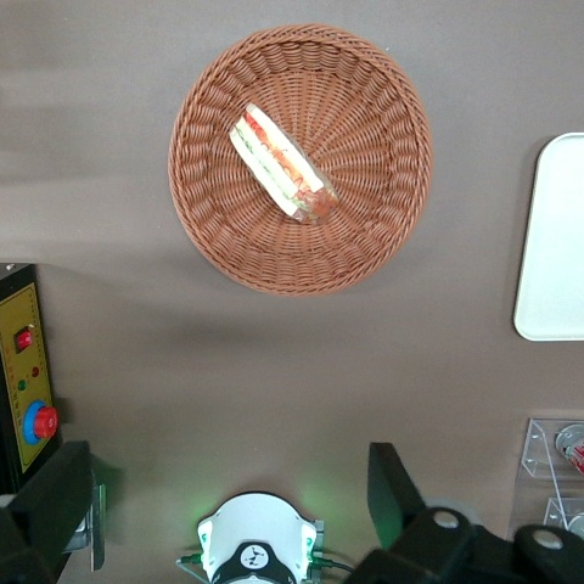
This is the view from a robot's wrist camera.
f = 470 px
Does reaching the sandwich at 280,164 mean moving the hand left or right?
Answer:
It's right for the sandwich at 280,164.
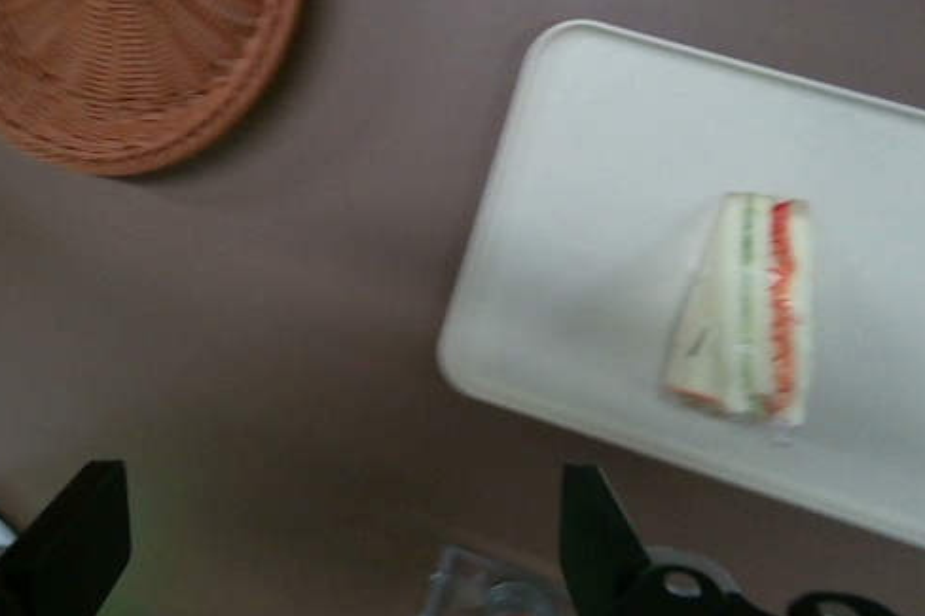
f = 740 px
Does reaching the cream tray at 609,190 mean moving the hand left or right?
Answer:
It's right for the cream tray at 609,190.
